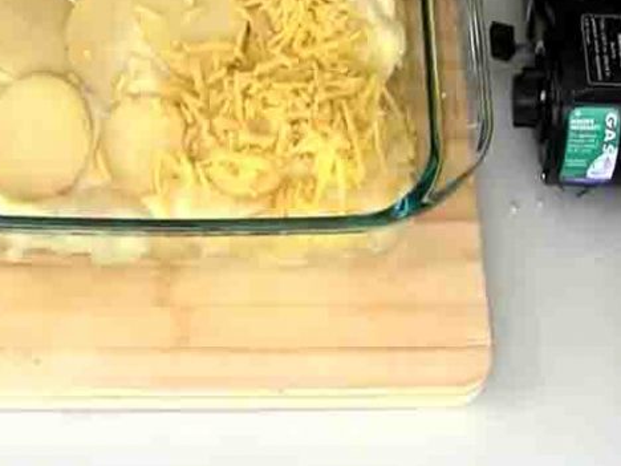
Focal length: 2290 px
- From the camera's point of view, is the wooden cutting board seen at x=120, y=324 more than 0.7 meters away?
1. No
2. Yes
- 2. Yes
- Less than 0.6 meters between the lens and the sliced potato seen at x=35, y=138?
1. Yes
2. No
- 2. No
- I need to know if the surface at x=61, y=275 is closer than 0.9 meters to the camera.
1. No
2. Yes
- 1. No
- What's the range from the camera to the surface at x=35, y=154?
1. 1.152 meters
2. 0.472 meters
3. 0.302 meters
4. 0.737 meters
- 1. 1.152 meters
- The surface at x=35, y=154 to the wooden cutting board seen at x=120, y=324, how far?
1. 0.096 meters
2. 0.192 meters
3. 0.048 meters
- 1. 0.096 meters
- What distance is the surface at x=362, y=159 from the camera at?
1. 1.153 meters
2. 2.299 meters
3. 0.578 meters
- 1. 1.153 meters
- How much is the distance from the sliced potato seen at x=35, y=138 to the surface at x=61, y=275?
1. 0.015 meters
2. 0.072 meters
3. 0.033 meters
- 2. 0.072 meters
